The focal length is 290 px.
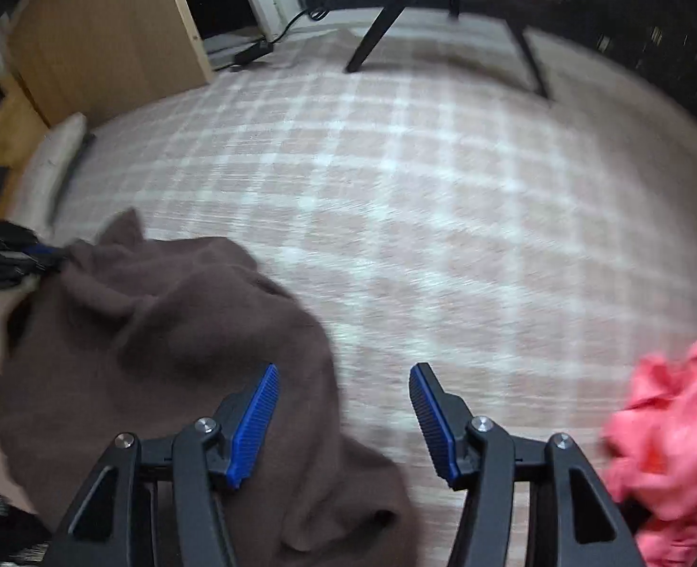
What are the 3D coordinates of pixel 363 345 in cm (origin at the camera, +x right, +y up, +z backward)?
(0.8, -3.0, -14.4)

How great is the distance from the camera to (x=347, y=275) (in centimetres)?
15.7

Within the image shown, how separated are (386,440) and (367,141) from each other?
184 mm

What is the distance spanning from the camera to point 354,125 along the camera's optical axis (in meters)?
0.20

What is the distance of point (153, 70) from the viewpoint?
24.1 centimetres

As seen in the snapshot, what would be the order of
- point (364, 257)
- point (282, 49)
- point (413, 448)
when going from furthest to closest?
point (282, 49)
point (364, 257)
point (413, 448)

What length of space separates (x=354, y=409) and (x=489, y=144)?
0.19m

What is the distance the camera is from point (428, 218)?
0.16 metres

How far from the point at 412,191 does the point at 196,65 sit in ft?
0.99

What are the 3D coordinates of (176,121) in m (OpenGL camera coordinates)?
(-0.193, 0.184, -0.253)

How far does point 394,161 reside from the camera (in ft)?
0.58

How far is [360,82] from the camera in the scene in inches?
8.47

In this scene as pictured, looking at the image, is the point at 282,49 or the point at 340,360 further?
the point at 282,49

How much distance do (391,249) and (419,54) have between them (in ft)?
0.74

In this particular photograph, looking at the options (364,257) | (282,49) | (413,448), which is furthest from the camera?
(282,49)

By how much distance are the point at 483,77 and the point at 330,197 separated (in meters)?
0.19

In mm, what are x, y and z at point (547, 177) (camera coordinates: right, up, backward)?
(136, 73, -157)

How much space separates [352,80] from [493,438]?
0.898ft

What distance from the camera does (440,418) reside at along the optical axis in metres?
0.08

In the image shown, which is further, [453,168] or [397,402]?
[453,168]

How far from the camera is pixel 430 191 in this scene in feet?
0.55

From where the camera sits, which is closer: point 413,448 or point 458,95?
point 413,448

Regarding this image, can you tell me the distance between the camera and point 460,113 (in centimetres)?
18.6
